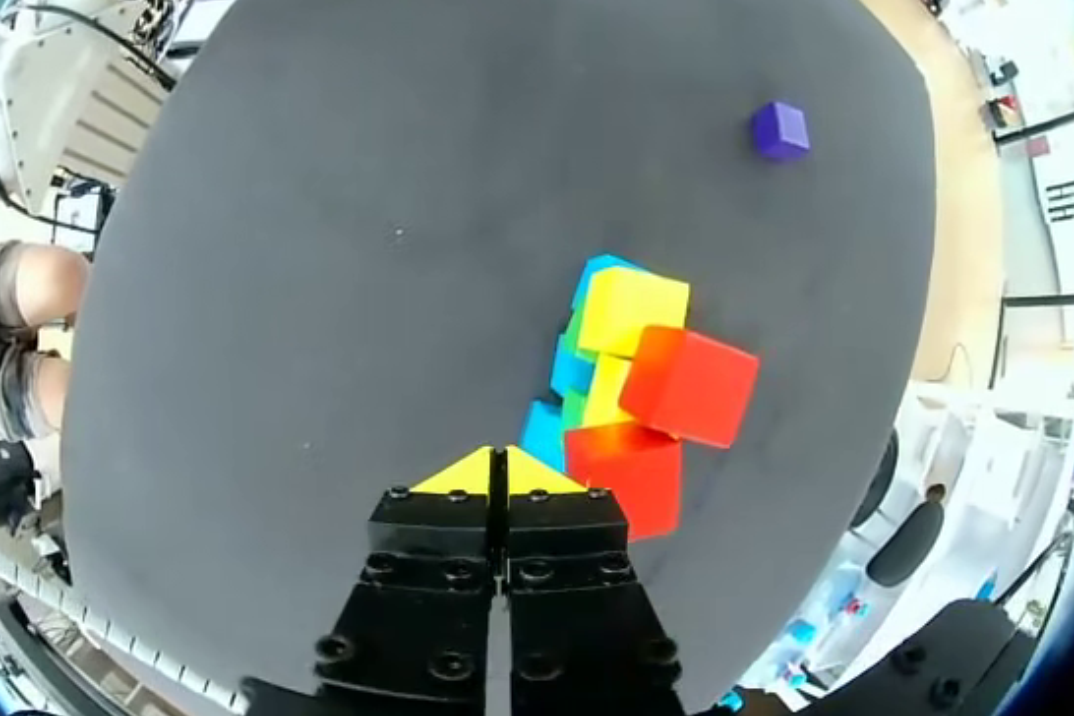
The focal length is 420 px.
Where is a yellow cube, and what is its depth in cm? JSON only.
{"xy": [626, 299], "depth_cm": 13.7}
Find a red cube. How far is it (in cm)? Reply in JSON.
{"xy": [687, 388], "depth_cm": 11.0}
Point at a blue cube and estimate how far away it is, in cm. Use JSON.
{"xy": [543, 427], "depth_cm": 20.3}
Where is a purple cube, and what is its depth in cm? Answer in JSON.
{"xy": [779, 126], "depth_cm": 21.8}
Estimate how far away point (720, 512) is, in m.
0.228
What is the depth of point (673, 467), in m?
0.111
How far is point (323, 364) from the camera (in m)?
0.209
